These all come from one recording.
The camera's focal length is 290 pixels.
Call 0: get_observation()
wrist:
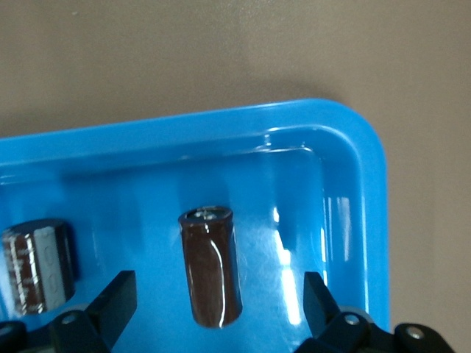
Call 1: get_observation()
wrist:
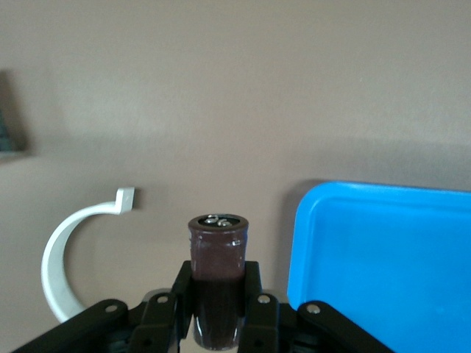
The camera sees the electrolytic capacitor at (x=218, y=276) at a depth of 13.3 centimeters.
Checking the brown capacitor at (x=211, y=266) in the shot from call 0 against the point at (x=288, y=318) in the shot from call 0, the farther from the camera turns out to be the point at (x=288, y=318) in the shot from call 0.
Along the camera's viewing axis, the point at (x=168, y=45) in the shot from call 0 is 15.6 centimeters out.
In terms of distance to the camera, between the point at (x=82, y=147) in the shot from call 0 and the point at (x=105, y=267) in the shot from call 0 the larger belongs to the point at (x=105, y=267) in the shot from call 0.
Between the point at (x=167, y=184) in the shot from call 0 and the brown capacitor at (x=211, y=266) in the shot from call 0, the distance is 5.5 centimeters.
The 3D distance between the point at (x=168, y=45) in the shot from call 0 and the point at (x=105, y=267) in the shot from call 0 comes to 14.0 centimeters.
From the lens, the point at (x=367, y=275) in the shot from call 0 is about 14.6 centimeters away.
